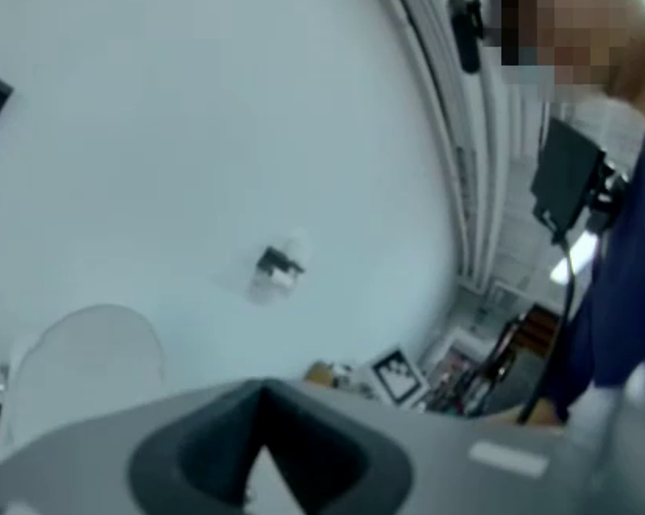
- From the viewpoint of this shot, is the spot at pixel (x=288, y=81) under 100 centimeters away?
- yes
